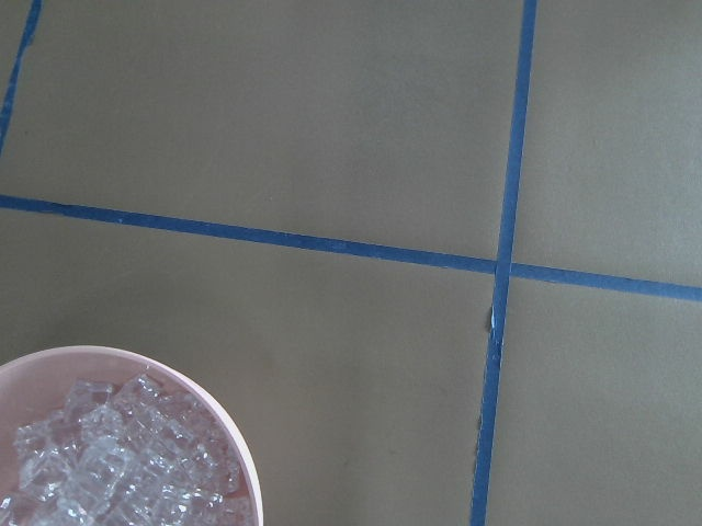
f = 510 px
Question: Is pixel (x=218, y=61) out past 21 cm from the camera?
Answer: Yes

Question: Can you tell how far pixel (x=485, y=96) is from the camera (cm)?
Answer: Looks like 39.4 cm.

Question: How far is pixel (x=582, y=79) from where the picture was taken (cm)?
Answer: That's 39.4 cm.

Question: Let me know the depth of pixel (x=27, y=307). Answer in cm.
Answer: 38.1 cm from the camera.

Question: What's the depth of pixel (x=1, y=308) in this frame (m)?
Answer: Looks like 0.381 m.

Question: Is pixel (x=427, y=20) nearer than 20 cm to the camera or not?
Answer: No

